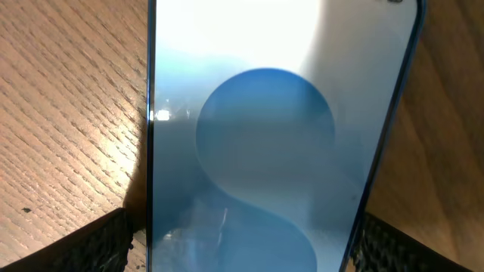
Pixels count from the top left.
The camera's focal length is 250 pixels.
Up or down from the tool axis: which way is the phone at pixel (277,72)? up
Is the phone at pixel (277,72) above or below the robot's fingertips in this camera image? above
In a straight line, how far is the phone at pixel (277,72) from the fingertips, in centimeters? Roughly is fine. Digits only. 6
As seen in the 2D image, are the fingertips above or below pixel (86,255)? above
